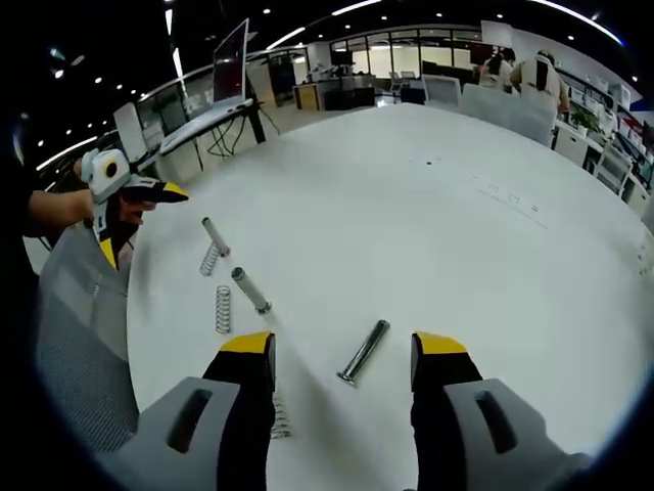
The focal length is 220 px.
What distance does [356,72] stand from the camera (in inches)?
177.12

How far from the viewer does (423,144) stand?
456mm

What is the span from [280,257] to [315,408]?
16.9cm

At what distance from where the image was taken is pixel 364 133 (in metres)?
0.55

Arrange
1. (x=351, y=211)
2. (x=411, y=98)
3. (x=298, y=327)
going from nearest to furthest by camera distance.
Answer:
(x=298, y=327)
(x=351, y=211)
(x=411, y=98)

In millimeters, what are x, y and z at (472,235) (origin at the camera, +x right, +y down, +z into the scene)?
(170, -6, 231)

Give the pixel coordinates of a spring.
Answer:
(279,413)

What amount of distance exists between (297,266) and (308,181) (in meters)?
0.19

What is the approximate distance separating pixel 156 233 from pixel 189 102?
580.0 centimetres

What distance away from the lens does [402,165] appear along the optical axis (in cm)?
38.0

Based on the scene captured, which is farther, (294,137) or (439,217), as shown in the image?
(294,137)

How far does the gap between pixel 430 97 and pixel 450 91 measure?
31.1 centimetres

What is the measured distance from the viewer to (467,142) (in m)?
0.46

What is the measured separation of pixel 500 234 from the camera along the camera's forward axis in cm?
22.4

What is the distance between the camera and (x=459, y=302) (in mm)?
175

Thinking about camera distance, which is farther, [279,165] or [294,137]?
[294,137]

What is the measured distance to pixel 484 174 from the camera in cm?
33.5

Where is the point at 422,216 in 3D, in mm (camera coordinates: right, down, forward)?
(114, -32, 268)
